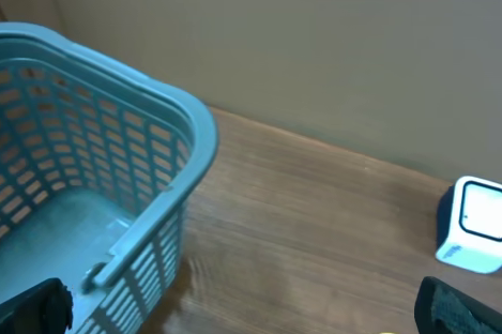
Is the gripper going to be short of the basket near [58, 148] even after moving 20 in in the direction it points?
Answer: No
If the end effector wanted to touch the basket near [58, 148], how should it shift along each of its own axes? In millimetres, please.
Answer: Move 248 mm to the left, 100 mm down and 360 mm forward.
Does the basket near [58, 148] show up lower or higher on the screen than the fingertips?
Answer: The basket near [58, 148] is higher in the 2D image.
